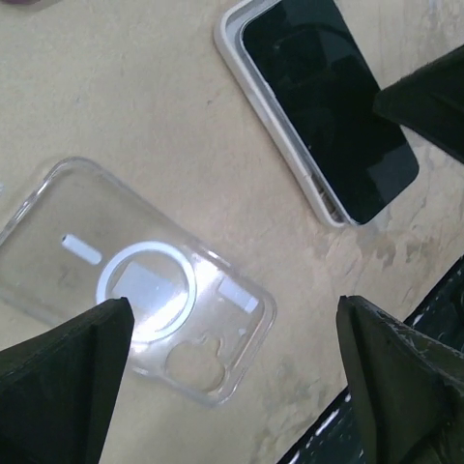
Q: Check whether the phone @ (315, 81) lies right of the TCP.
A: Yes.
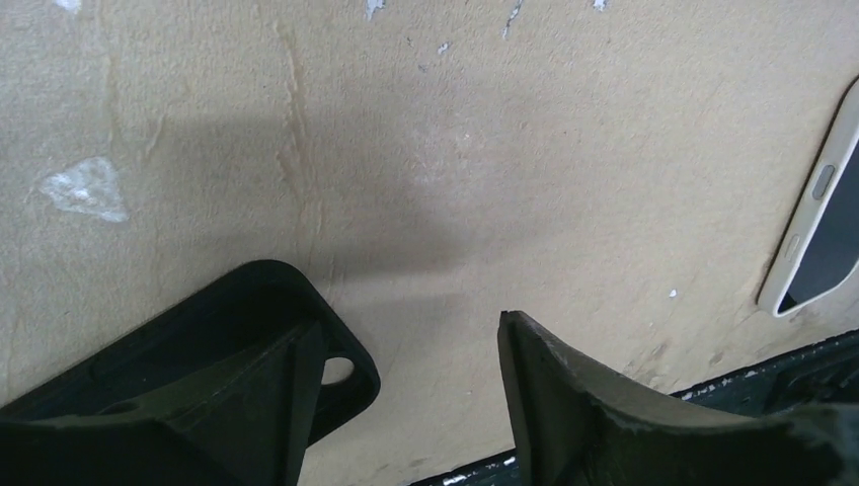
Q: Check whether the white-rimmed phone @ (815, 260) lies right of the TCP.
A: Yes.
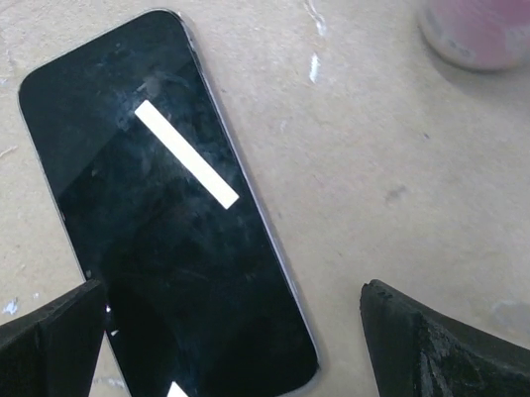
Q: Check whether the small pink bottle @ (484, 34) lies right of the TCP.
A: Yes.
